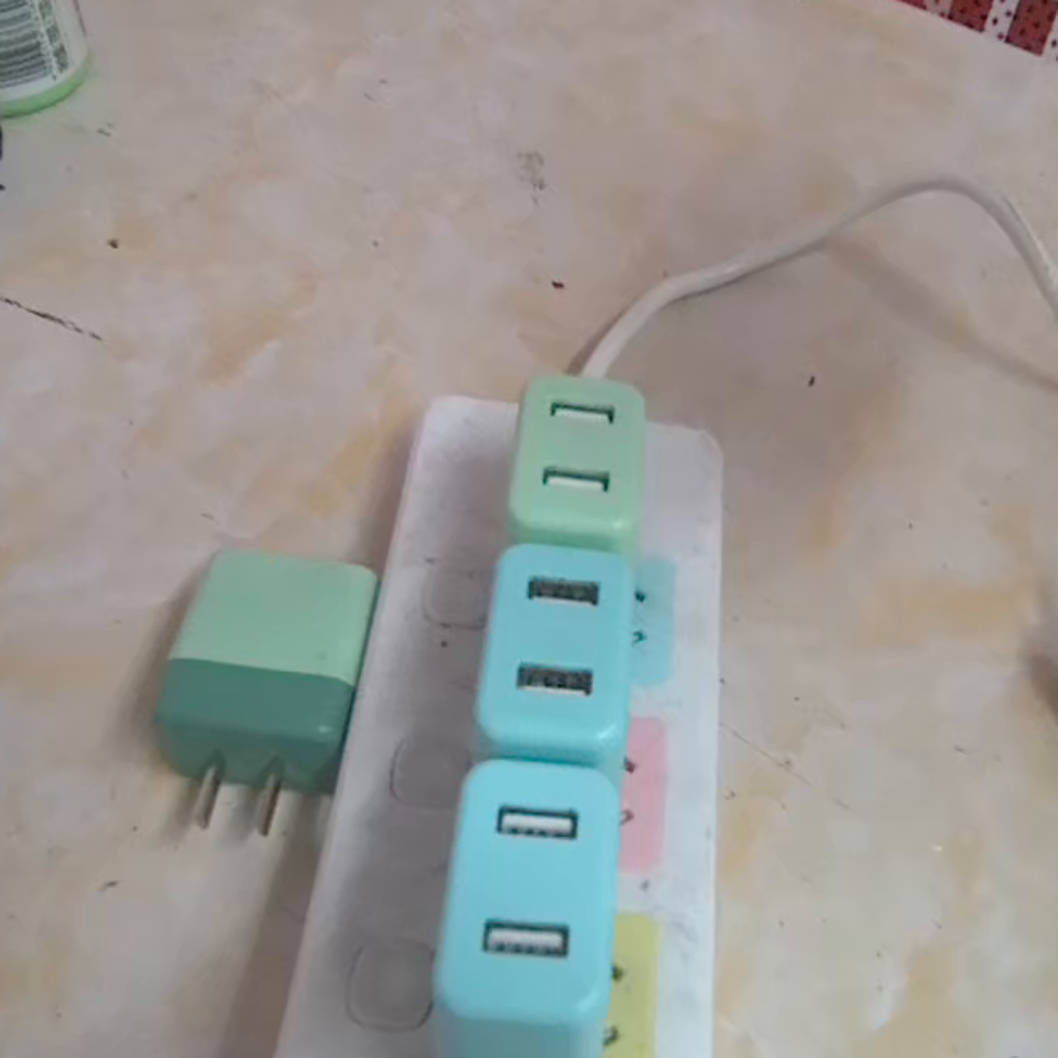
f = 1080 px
(1) Which side of the teal adapter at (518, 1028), right or left in the camera view, faces away from the green block at (262, 667)?
Solution: right
(2) If the green block at (262, 667) were pushed sideways toward the image's middle, would it go left or right?
Solution: right
(3) Viewing this photo on a small screen that starts at the top and scrolls down, which of the green block at (262, 667) or the teal adapter comes into view first?
Solution: the green block
